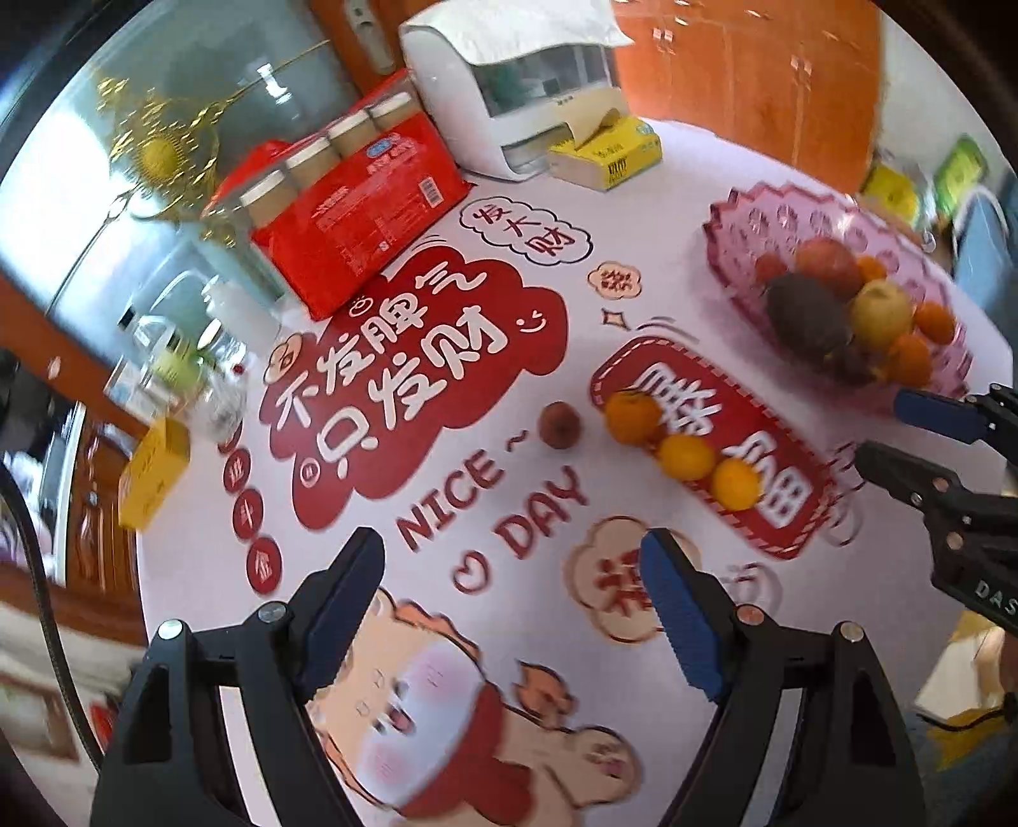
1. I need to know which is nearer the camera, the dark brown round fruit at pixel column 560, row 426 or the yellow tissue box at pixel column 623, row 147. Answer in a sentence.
Comparing the dark brown round fruit at pixel column 560, row 426 and the yellow tissue box at pixel column 623, row 147, the smaller distance from the camera belongs to the dark brown round fruit.
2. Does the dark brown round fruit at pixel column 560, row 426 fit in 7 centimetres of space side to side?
yes
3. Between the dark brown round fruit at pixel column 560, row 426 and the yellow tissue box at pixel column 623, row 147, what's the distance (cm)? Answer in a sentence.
In the real scene, the dark brown round fruit at pixel column 560, row 426 and the yellow tissue box at pixel column 623, row 147 are separated by 38.3 centimetres, point to point.
